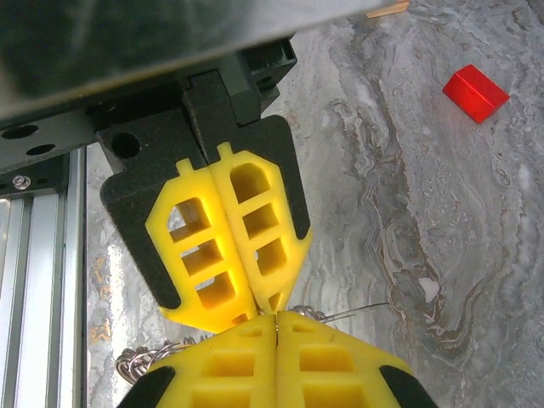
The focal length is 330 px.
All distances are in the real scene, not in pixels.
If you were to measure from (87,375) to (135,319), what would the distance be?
50mm

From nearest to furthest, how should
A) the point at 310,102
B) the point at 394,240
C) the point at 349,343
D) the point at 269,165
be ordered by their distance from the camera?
1. the point at 349,343
2. the point at 269,165
3. the point at 394,240
4. the point at 310,102

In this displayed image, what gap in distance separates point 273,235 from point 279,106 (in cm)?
30.1

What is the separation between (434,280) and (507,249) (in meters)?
0.09

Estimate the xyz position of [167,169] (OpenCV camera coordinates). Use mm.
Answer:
(-25, -8, 79)

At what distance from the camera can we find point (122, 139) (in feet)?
0.26

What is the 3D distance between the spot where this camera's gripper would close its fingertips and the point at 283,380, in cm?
3.4

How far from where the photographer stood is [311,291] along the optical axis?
0.29m

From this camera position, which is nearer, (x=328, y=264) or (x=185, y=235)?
(x=185, y=235)

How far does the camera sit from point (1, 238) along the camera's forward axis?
29.0 centimetres

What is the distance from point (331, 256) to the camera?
0.997ft

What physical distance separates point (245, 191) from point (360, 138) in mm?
293

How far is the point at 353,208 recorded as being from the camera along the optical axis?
326mm

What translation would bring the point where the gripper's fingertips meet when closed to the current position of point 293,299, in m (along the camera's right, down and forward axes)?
(0.017, 0.047, 0.192)

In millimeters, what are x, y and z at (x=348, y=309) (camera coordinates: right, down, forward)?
(64, 91, 285)

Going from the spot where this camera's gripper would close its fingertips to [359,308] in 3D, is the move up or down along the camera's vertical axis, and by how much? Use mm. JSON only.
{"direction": "down", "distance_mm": 55}

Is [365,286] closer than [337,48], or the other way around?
[365,286]

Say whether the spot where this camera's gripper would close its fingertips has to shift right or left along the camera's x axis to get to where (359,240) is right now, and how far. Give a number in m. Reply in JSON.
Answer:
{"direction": "right", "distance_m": 0.081}

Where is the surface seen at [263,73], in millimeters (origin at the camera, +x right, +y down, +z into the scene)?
(-3, -46, 116)

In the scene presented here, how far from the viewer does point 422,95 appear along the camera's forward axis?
398 mm

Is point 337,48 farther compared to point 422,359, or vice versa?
point 337,48

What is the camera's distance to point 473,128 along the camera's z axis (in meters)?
0.38

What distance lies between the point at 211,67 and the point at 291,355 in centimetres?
6.8

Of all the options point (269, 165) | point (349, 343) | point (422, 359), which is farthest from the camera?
point (422, 359)

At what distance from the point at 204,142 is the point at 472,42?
0.51 m

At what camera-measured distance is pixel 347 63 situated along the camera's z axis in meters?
0.41

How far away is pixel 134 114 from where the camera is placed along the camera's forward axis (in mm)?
81
